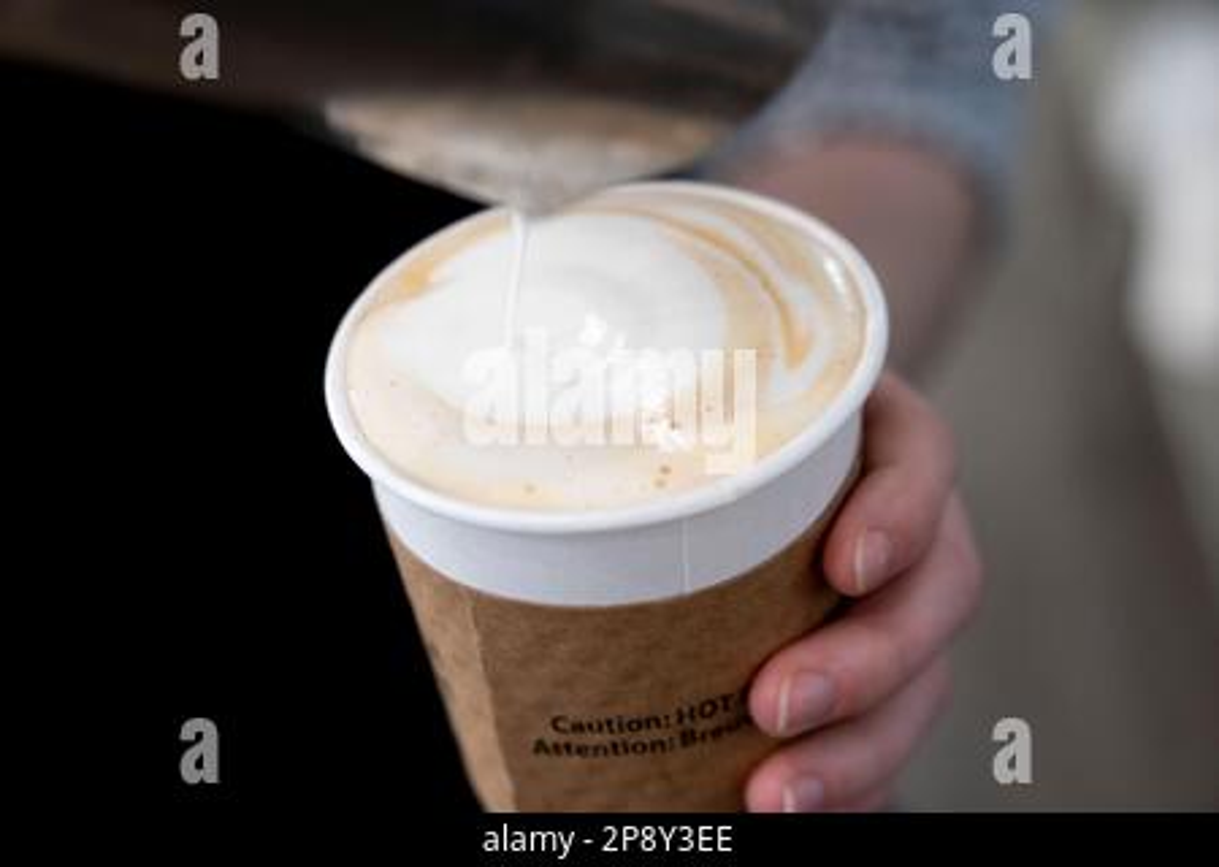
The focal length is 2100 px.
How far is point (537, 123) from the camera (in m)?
0.32
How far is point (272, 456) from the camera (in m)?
0.45
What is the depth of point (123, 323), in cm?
44.7
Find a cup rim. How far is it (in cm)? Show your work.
Pixel: (667, 502)
Endpoints: (348, 453), (884, 345)
Apparent size = sqrt((884 - 348)^2 + (453 - 345)^2) = 547 px
Real size: about 8.7 cm
Distance = focal length * real size / apparent size = 2100 * 8.7 / 547 = 33.4 cm
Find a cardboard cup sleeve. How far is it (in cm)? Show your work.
Pixel: (621, 651)
Endpoints: (448, 705), (827, 586)
Apparent size = sqrt((827 - 448)^2 + (705 - 586)^2) = 397 px
Real size: about 6.7 cm
Distance = focal length * real size / apparent size = 2100 * 6.7 / 397 = 35.4 cm
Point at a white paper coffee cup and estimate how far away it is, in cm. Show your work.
Pixel: (608, 578)
Endpoints: (451, 713), (884, 345)
Apparent size = sqrt((884 - 451)^2 + (713 - 345)^2) = 568 px
Real size: about 9.1 cm
Distance = focal length * real size / apparent size = 2100 * 9.1 / 568 = 33.6 cm
